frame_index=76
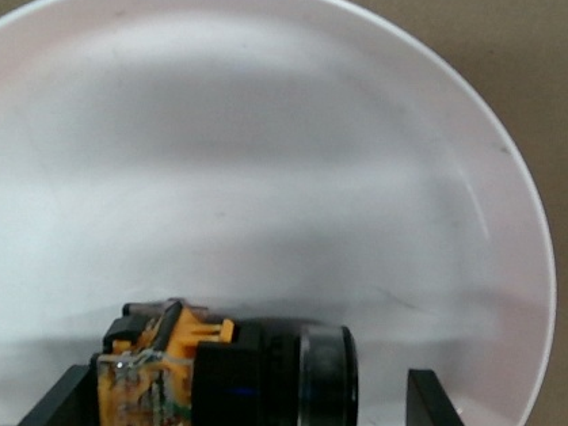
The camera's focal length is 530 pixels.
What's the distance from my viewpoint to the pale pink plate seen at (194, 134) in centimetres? Around 13.9 centimetres.
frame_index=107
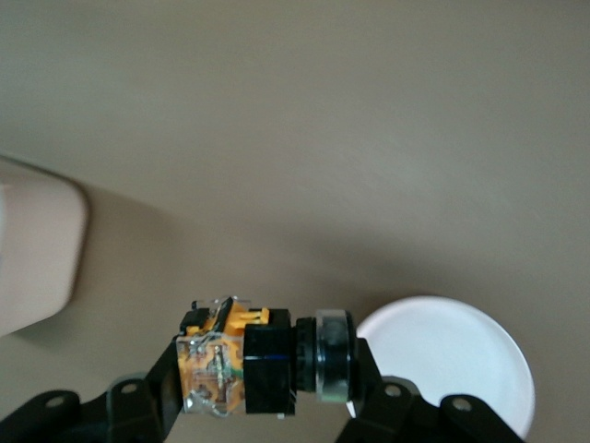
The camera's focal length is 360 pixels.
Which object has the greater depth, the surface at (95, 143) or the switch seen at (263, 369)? The surface at (95, 143).
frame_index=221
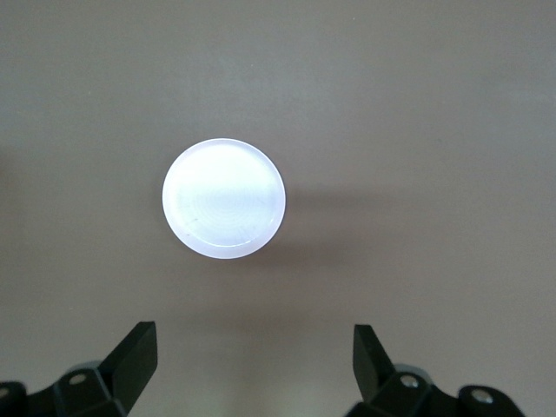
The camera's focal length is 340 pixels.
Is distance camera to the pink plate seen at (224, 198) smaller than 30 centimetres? No.
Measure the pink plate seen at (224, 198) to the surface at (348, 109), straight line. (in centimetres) Around 23.4 centimetres.
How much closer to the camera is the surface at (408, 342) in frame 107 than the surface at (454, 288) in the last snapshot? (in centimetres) 18.5 centimetres.
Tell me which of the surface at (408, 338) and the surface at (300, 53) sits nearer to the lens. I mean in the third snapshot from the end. The surface at (300, 53).
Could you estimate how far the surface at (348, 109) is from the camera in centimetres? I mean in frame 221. Around 50.7 centimetres.
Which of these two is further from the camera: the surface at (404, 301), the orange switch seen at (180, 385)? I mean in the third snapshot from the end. The surface at (404, 301).
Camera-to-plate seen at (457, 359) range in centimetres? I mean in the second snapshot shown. Around 37.3 centimetres.
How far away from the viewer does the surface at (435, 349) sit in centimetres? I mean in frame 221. Around 59.0 centimetres.
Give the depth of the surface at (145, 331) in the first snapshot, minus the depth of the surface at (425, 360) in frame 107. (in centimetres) -23.9 centimetres.
